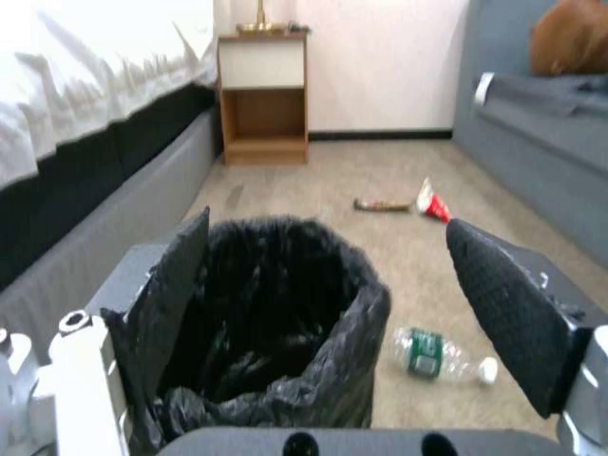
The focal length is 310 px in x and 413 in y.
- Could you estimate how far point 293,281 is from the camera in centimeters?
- 42.8 centimeters
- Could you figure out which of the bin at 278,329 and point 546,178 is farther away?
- point 546,178
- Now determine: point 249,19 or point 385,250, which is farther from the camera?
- point 249,19
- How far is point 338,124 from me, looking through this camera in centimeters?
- 174.9 centimeters
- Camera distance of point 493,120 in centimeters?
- 130.0 centimeters
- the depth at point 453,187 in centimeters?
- 127.8 centimeters
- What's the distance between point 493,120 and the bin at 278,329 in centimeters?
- 127.4 centimeters
